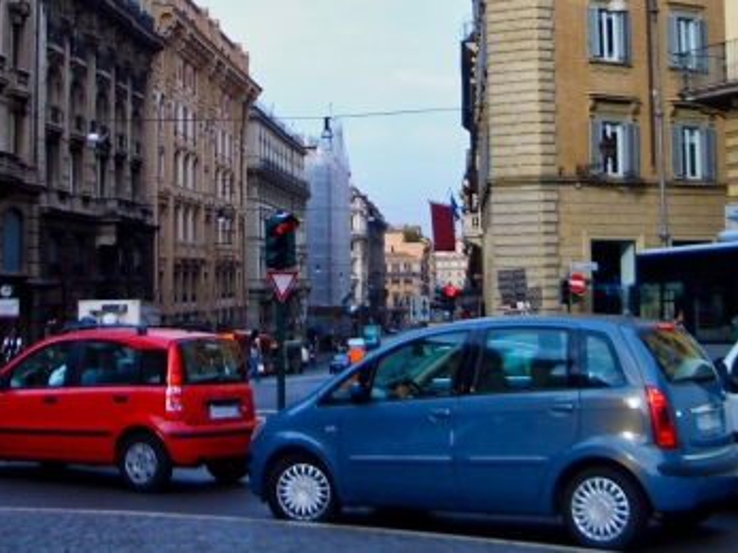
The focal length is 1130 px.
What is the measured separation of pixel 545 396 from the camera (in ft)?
26.5

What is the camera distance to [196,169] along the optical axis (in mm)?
67122

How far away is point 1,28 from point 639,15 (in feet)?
76.3

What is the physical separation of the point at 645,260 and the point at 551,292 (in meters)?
11.1

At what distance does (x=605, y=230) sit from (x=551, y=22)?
5788 millimetres

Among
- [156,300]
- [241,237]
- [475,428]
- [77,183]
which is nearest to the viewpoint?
[475,428]

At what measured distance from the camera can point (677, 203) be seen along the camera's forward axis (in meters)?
31.9

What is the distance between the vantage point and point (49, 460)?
11.6 metres

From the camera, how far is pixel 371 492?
8.75m

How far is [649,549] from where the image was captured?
26.4 ft

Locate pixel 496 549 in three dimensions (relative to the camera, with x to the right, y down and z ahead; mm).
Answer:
(831, 1789, 7483)

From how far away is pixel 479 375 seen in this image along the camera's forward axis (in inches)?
331

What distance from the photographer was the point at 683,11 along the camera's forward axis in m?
32.0

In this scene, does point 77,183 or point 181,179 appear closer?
point 77,183

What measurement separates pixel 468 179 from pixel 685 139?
42.4 m

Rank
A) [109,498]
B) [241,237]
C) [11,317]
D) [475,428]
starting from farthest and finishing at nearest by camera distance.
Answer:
[241,237]
[11,317]
[109,498]
[475,428]

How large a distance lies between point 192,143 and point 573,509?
60180 mm

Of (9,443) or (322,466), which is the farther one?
(9,443)

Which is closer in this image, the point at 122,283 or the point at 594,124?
the point at 594,124

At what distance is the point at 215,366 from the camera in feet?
37.8

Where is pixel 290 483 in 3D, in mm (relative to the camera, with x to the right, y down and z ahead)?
(-635, 1670, 9103)

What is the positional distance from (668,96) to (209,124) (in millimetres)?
41864

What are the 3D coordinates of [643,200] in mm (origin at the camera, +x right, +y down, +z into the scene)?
(7497, -2069, 31580)
